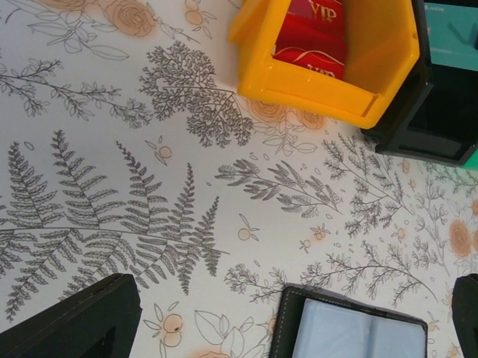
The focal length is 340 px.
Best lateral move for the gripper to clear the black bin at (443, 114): left.
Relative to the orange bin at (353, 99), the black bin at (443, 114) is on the right in the image.
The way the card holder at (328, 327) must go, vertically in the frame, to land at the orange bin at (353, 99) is up.
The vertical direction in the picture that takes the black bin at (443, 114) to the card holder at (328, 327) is down.
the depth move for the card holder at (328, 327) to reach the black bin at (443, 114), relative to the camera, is farther
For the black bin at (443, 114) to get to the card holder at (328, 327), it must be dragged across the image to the left.
